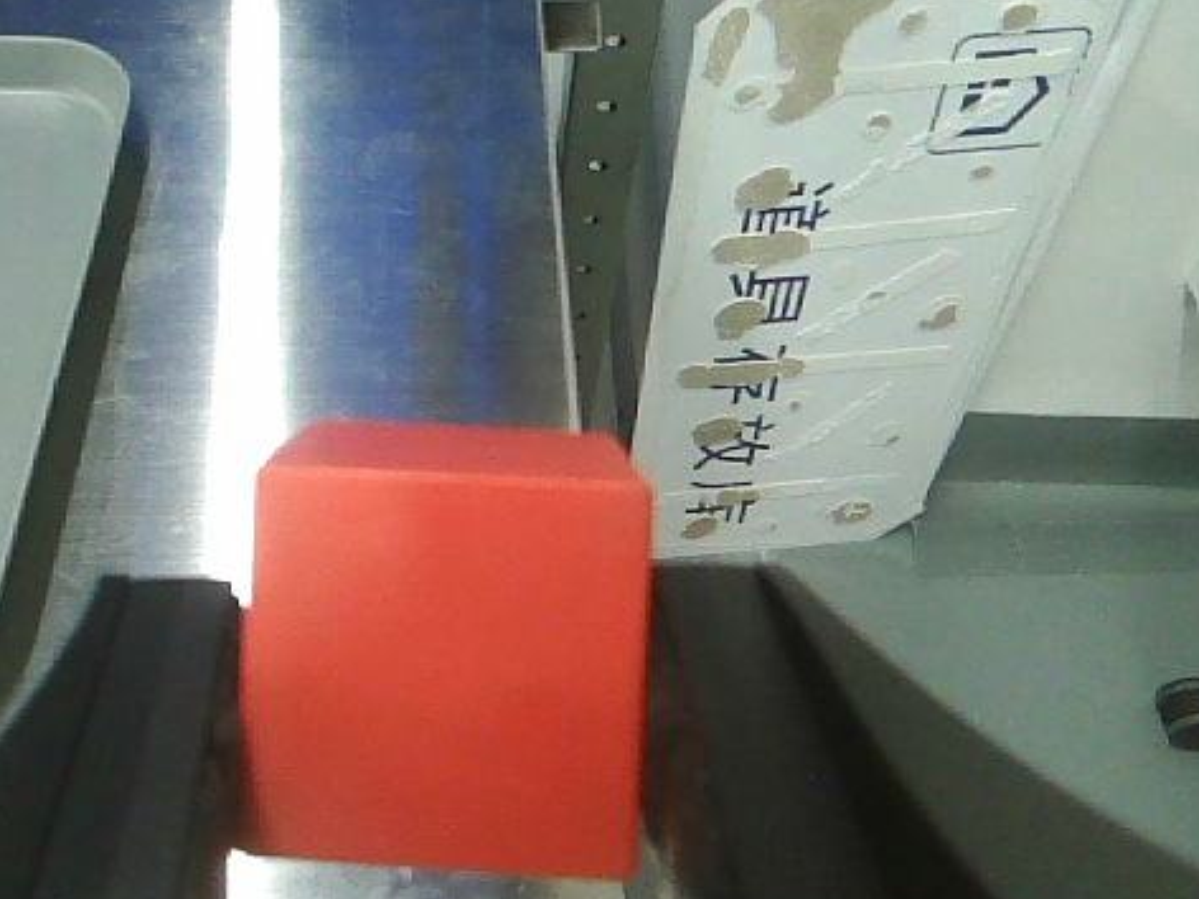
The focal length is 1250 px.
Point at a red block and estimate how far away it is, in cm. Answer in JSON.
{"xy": [448, 623], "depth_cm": 10.3}
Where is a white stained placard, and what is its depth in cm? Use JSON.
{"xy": [900, 92], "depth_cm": 85.8}
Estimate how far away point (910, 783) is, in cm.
7.7
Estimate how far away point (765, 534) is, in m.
1.200
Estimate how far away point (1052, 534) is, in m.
1.235
